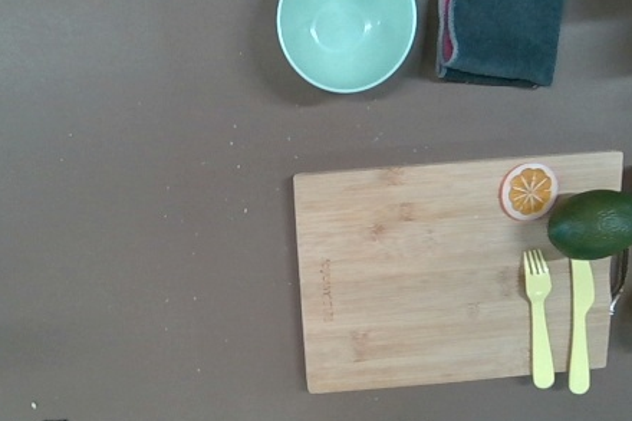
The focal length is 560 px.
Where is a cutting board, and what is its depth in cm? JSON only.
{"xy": [431, 270], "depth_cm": 56.8}
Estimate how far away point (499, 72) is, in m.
0.510
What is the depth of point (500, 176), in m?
0.546
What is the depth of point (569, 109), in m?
0.545
